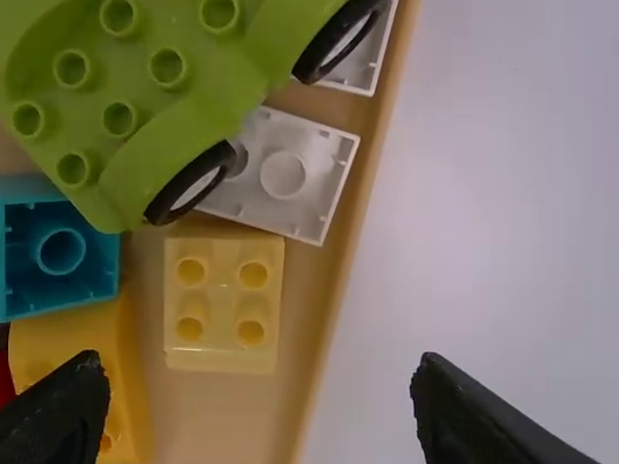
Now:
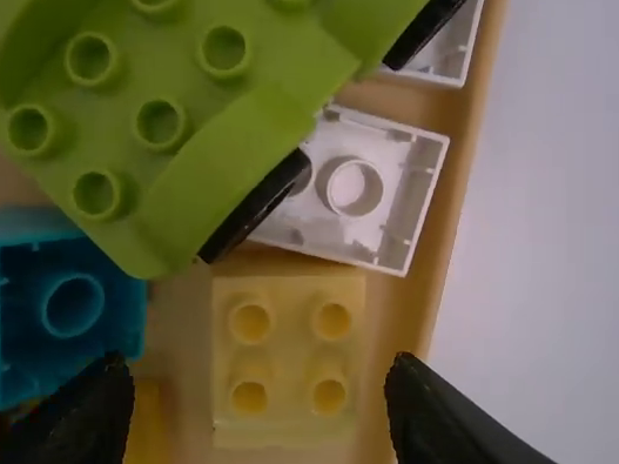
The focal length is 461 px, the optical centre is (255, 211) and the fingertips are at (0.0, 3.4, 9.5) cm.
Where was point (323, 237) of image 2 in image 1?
[257, 211]
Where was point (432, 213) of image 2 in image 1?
[345, 196]
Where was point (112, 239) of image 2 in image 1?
[84, 202]
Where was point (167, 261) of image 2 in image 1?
[122, 221]
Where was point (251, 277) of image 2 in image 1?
[193, 238]
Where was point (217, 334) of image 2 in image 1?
[167, 279]
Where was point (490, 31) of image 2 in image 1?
[398, 51]
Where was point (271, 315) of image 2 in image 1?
[206, 268]
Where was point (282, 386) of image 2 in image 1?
[215, 322]
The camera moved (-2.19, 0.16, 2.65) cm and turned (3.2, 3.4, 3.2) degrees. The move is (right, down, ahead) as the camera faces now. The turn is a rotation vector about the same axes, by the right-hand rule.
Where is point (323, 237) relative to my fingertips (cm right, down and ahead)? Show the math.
Match in image 1: (257, 211)
Lens distortion: small
Corrected for the turn = (257, 211) rotated by (-3.2, -3.4, -3.2) degrees = (230, 237)
Disparity in x = 230 - 323 = -93 px
Pixels from centre = 230 - 255 = -25 px
Depth = (focal length * move right - pixels from centre * move ahead) / disparity = (461 * (-2.19) - (-25) * 2.65) / (-93) = (-1009.59 - (-66.25)) / (-93) = -943.34 / (-93) = 10.1 cm
Right of the camera = (x - centre x) * depth / focal length = (323 - 255) * 10.1 / 461 = 1.5 cm
Down from the camera = (y - centre y) * depth / focal length = (237 - 211) * 10.1 / 461 = 0.6 cm
From the fingertips = (right, down, depth) - fingertips = (1.5, 0.6, 10.1) - (0.0, 3.4, 9.5) = (1.5, -2.8, 0.6) cm
Would closing now pinch that exact spot? no
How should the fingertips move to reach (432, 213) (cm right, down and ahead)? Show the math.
Match in image 1: (345, 196)
Lens distortion: small
Corrected for the turn = (345, 196) rotated by (-3.2, -3.4, -3.2) degrees = (317, 218)
Disparity in x = 317 - 432 = -115 px
Pixels from centre = 317 - 255 = 62 px
Depth = (focal length * move right - pixels from centre * move ahead) / disparity = (461 * (-2.19) - 62 * 2.65) / (-115) = (-1009.59 - 164.3) / (-115) = -1173.89 / (-115) = 10.2 cm
Right of the camera = (x - centre x) * depth / focal length = (432 - 255) * 10.2 / 461 = 3.9 cm
Down from the camera = (y - centre y) * depth / focal length = (213 - 211) * 10.2 / 461 = 0.0 cm
From the fingertips = (right, down, depth) - fingertips = (3.9, 0.0, 10.2) - (0.0, 3.4, 9.5) = (3.9, -3.4, 0.7) cm
Would closing now pinch that exact spot? no
